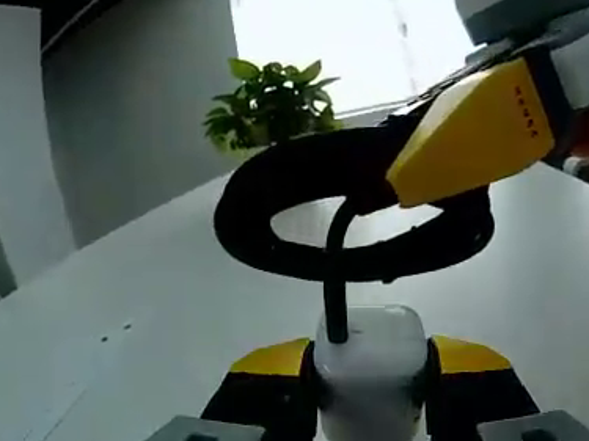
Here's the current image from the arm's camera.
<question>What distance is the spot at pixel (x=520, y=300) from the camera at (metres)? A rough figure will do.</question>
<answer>0.21 metres or so.</answer>
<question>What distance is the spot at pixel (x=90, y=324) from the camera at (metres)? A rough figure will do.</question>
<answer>0.36 metres or so.</answer>
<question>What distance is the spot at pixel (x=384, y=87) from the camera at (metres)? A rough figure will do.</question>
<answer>2.08 metres or so.</answer>
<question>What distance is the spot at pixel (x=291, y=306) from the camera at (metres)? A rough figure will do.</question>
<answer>0.31 metres or so.</answer>
